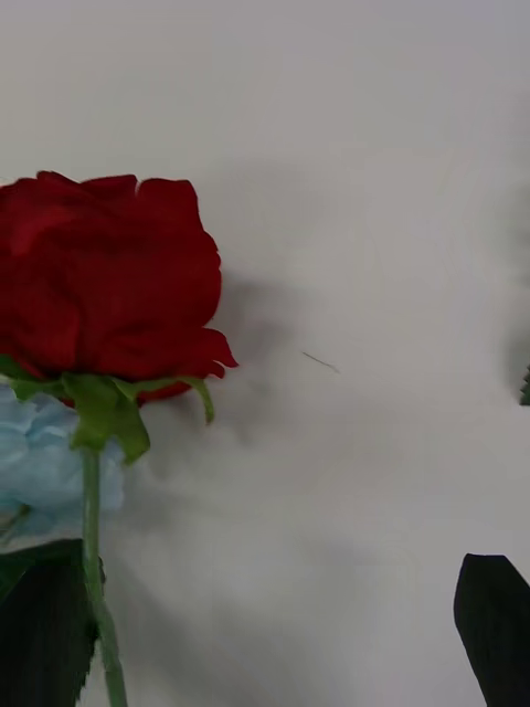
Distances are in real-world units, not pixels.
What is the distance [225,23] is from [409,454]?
198 mm

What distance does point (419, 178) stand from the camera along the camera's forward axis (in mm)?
159

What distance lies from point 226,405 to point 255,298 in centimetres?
4.3

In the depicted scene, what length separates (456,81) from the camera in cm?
16.0

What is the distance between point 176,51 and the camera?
0.645 ft

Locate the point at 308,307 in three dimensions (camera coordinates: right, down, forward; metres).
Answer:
(0.018, -0.018, 0.164)

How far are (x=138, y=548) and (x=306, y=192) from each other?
0.507 feet

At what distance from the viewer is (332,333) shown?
0.160 metres

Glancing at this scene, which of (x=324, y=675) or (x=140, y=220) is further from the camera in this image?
(x=324, y=675)

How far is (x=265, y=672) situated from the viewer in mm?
151

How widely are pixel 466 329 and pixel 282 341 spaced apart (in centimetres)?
6.5

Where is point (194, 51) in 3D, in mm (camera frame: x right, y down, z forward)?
(-29, -137, 194)

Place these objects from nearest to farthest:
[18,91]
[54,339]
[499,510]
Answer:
[54,339]
[499,510]
[18,91]

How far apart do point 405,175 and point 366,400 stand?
0.085m

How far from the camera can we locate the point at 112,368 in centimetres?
12.5

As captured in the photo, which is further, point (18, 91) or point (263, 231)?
point (18, 91)

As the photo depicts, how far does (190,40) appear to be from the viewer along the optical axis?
0.195m

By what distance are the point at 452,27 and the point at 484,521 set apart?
0.180 metres

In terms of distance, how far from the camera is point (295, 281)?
0.167 m

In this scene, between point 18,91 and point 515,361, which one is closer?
point 515,361

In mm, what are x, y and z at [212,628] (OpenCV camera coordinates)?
(-17, 100, 158)

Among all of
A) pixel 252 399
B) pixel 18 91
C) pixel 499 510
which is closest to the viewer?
pixel 499 510

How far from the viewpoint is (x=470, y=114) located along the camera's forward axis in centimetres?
15.7
